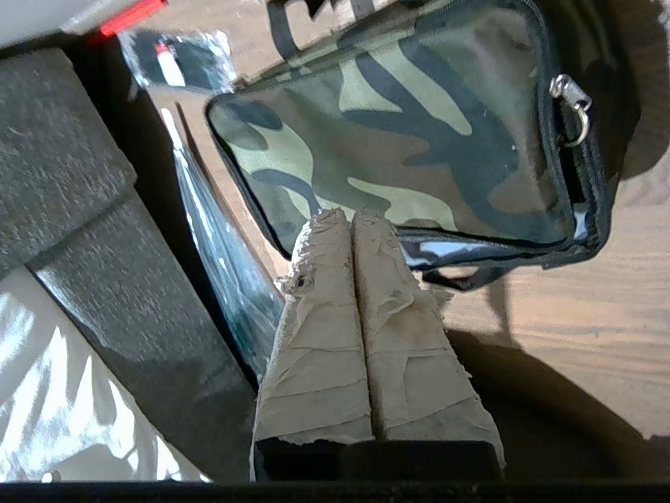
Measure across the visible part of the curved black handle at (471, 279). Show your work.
Physical span: about 9.6 cm
Edges: (427, 282), (500, 278)
Span in pixels = sqrt((500 - 427)^2 + (282 - 278)^2) = 73 px
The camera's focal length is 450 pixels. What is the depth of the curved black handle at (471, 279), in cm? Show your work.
Depth = focal length * physical span / span in pixels = 450 * 9.6 / 73 = 59.2 cm
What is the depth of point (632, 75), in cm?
38.8
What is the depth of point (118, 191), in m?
0.732
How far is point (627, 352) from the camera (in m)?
0.553
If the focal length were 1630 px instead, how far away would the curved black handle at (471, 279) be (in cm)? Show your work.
Depth = focal length * physical span / span in pixels = 1630 * 9.6 / 73 = 214.4 cm
